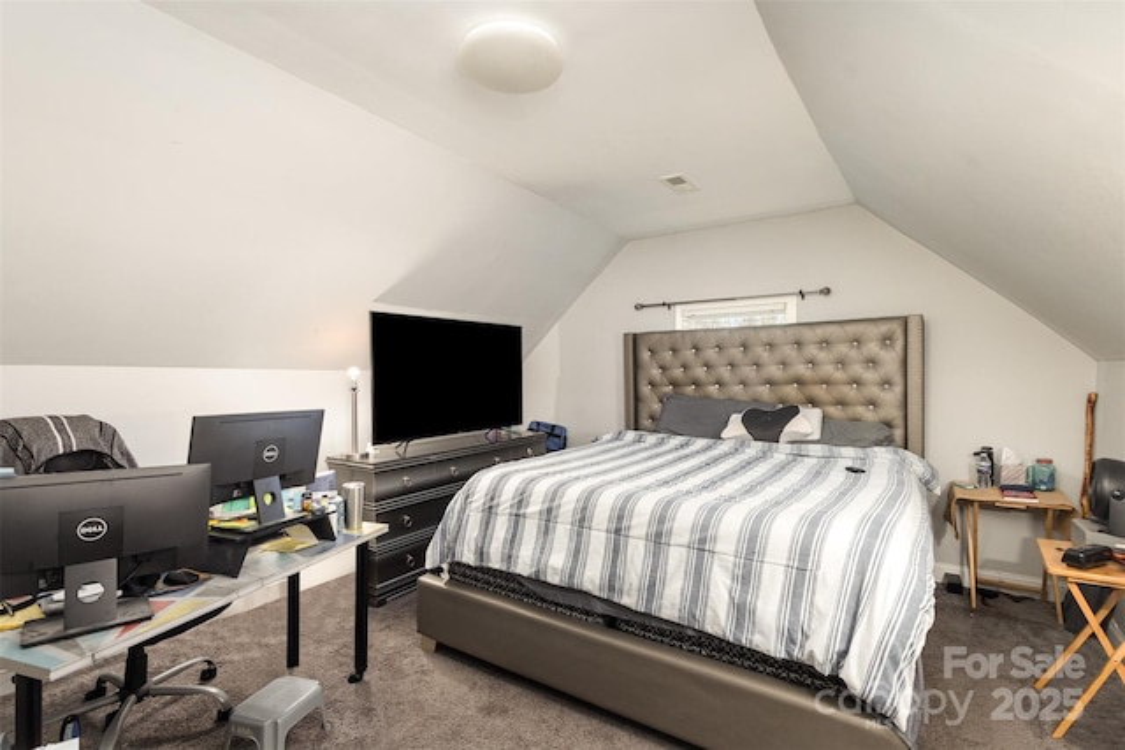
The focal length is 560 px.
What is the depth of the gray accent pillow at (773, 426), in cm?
358.8
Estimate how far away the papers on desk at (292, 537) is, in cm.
201.7
